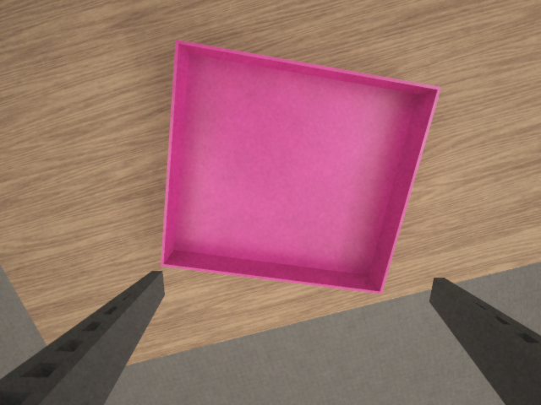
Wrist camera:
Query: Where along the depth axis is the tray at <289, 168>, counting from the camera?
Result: 38.3 cm.
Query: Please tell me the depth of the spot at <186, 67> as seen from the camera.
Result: 34.2 cm.
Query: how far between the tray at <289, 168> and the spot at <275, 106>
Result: 8.1 cm.
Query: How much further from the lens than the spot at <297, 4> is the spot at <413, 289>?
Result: 10.3 cm.
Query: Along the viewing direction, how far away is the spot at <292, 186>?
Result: 38.9 cm.
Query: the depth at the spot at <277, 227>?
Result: 40.4 cm.
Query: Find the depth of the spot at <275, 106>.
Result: 36.2 cm.
